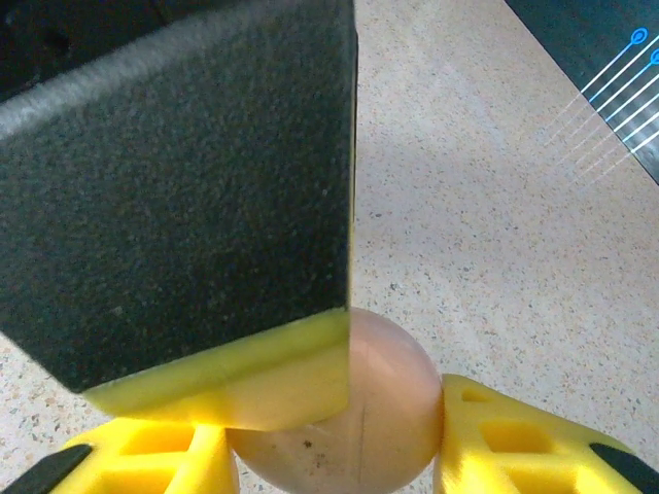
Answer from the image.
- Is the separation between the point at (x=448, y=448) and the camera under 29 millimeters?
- no
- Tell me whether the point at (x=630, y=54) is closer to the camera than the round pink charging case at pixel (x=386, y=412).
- no
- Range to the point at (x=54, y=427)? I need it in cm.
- Estimated at 20 centimeters.
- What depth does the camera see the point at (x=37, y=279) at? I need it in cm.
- That's 4 centimeters.
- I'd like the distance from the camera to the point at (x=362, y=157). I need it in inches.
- The depth is 14 inches.
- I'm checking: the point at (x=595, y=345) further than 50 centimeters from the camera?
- no
